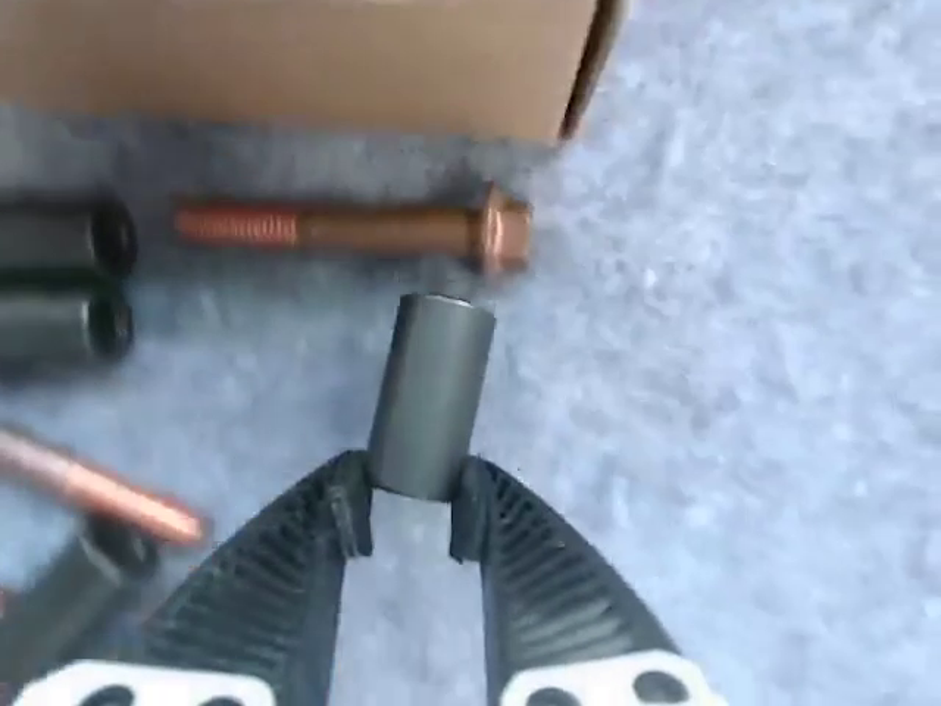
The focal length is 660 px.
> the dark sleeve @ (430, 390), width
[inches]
0.7 inches
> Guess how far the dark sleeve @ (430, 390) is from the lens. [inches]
4.5 inches
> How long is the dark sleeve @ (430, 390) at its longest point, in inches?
1.4 inches
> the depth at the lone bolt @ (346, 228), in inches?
5.4 inches
